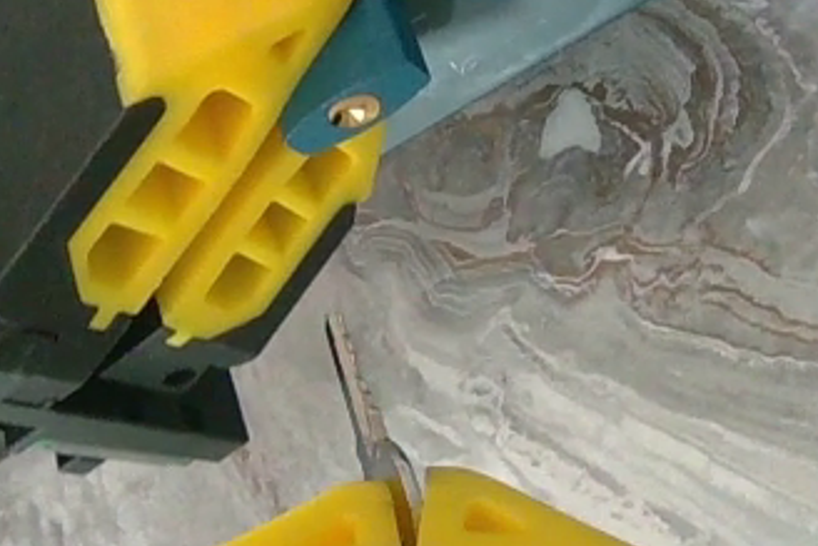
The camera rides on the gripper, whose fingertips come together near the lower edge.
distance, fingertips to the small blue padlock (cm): 7.1
